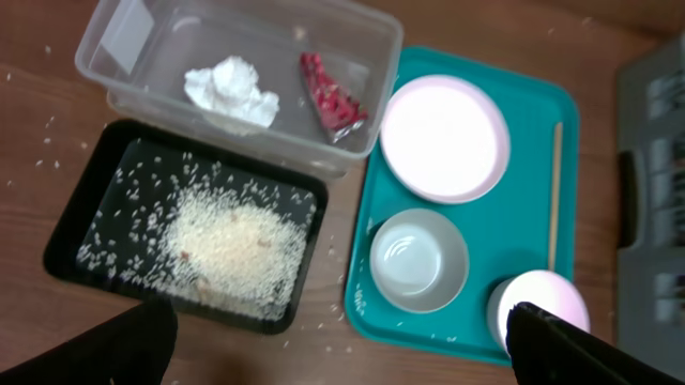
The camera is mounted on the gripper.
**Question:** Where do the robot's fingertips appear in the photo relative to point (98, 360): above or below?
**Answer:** Above.

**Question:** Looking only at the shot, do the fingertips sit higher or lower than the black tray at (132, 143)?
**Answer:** Lower.

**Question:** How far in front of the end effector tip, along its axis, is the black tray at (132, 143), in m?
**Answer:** Approximately 0.338 m.

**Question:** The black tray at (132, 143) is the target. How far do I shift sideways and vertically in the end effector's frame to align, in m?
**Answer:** Left by 0.261 m, down by 0.060 m.

